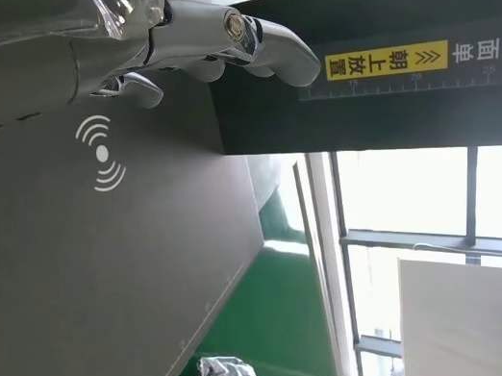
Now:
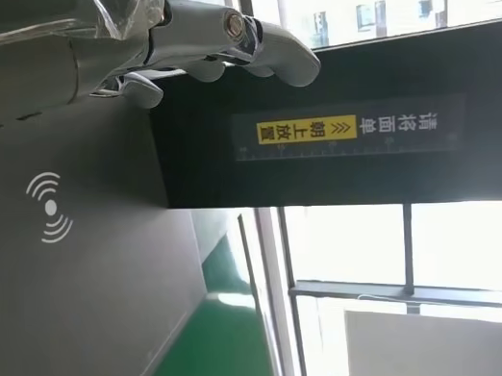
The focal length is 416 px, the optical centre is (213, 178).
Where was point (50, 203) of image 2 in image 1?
[101, 148]
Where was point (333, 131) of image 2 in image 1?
[418, 61]
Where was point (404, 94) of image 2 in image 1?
out of view
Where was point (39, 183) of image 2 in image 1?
[89, 127]
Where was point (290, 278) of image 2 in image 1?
[342, 226]
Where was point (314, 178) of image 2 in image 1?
[392, 117]
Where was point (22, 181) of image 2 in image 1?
[72, 126]
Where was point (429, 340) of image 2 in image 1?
[489, 292]
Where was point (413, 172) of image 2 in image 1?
out of view
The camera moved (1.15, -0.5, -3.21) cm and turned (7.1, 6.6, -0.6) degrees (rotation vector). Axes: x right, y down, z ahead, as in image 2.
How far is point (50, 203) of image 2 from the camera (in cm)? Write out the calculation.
In image 1: (101, 148)
Lens distortion: small
With the camera's turn undone = (101, 148) rotated by (-7.1, -6.6, 0.6) degrees = (48, 198)
Parallax in y = 198 − 203 = -5 px, too small to triangulate
Estimated depth ≈ 30.2 cm
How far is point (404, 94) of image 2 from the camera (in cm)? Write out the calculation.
In image 1: out of view, so can't triangulate
Estimated depth ≈ 33.3 cm
